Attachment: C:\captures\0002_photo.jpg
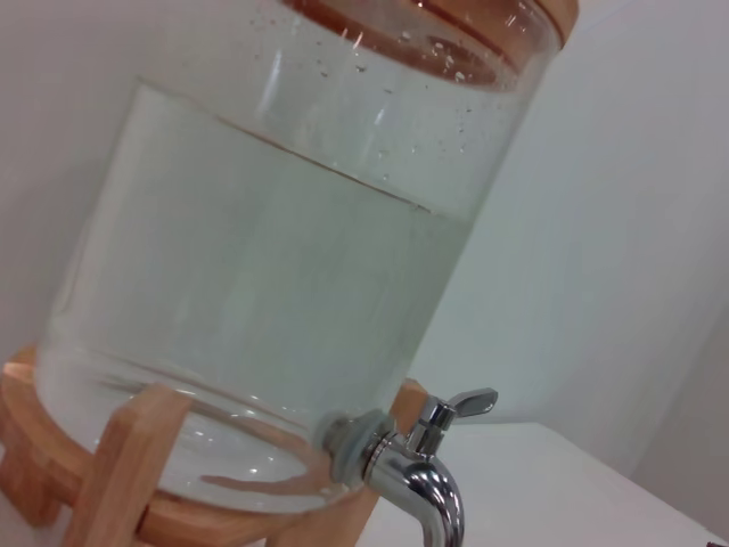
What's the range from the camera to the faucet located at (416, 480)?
about 0.253 m
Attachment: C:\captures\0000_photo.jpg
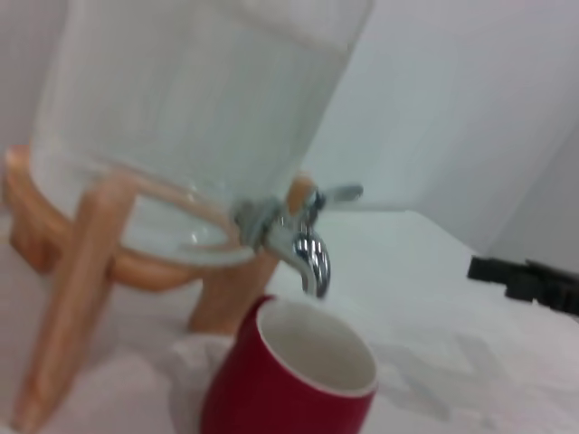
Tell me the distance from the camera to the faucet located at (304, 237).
about 0.291 m
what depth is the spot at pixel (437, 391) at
about 0.484 m
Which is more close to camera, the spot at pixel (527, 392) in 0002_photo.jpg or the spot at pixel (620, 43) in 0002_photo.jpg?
the spot at pixel (620, 43) in 0002_photo.jpg
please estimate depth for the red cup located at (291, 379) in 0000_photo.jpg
about 0.272 m
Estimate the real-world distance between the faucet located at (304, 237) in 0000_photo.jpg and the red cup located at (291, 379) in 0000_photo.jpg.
about 0.072 m
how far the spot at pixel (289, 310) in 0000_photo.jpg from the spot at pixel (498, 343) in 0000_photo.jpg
about 0.392 m
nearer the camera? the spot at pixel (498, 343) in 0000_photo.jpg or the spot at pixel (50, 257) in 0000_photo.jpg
the spot at pixel (50, 257) in 0000_photo.jpg
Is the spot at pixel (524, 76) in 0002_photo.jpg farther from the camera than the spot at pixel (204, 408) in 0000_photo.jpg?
no
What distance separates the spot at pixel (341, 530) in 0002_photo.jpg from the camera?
about 0.348 m
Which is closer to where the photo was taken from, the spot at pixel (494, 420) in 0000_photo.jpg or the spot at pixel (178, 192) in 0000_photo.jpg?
the spot at pixel (178, 192) in 0000_photo.jpg
